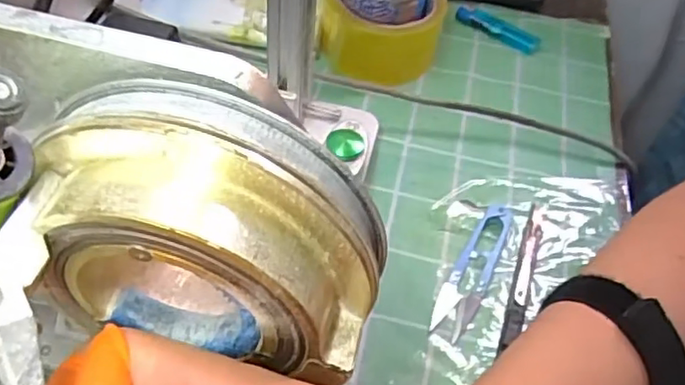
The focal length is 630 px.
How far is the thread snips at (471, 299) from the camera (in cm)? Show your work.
Edges: (510, 209), (438, 335)
Actual size ≈ 9.1 cm
Size in the image = √((510 - 438)² + (335 - 209)²) = 145 px
Depth = focal length · actual size / size in the image = 630 · 9.1 / 145 = 39.5 cm
